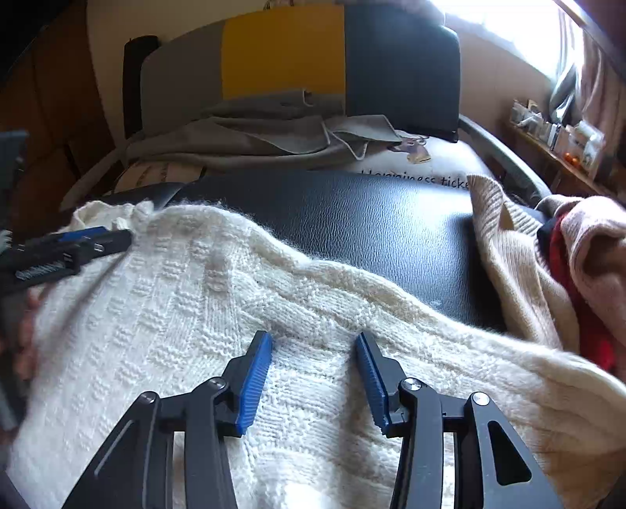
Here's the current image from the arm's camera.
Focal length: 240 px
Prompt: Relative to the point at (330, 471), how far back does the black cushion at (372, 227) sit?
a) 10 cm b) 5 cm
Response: a

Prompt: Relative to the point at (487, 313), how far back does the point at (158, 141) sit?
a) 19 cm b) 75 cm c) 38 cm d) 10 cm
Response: c

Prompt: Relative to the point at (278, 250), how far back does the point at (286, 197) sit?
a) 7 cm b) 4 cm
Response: a

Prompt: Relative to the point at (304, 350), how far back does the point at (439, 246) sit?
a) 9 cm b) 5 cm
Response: b

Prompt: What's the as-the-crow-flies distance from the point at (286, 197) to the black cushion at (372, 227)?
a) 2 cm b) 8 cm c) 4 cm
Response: b

